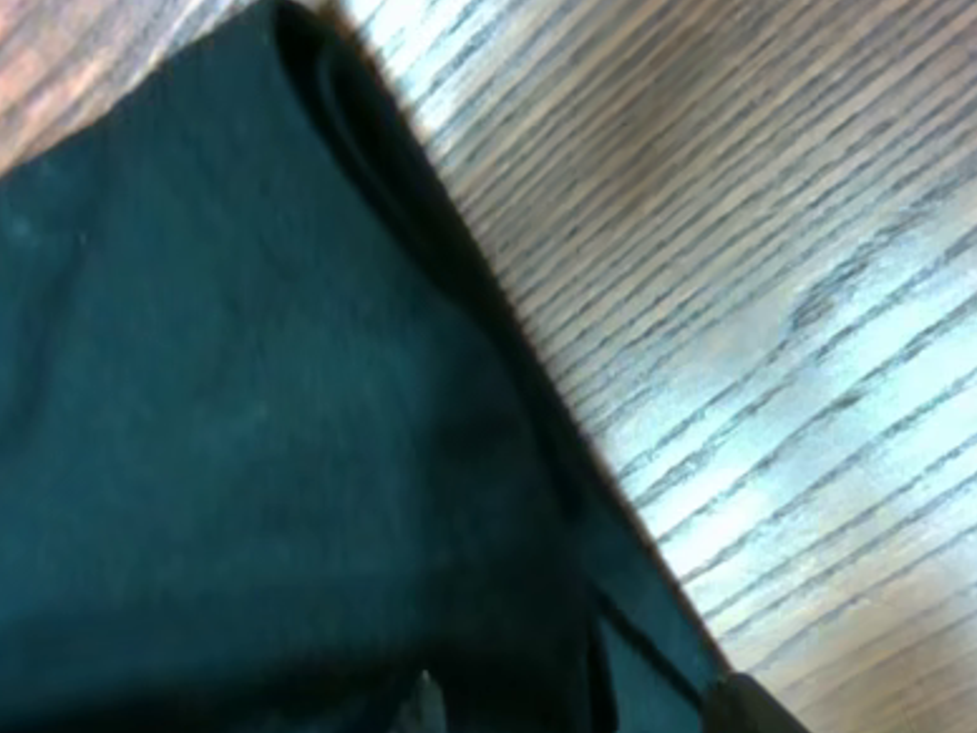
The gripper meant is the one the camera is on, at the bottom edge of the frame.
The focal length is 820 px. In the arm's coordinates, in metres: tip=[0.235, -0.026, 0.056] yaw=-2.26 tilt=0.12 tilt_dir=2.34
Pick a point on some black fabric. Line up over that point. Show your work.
Black fabric: at (187, 489)
Where the gripper would land: (576, 416)
Offset right in the image ≈ -0.074 m
Offset up in the image ≈ -0.013 m
Image right, in the arm's axes = (cos(yaw), sin(yaw)) = (cos(-2.26), sin(-2.26)) = (-0.636, -0.772)
Image up, in the arm's axes = (-sin(yaw), cos(yaw)) = (0.772, -0.636)
Move = offset right × image right + offset up × image up = -0.074 × (-0.636, -0.772) + (-0.013) × (0.772, -0.636) = (0.037, 0.065) m
Target = tip + move = (0.235, -0.026) + (0.037, 0.065) = (0.272, 0.039) m
Distance to move = √(0.037² + 0.065²) = 0.075 m
Lined up already (within 0.02 m)? 0.075 ≥ 0.02, so no
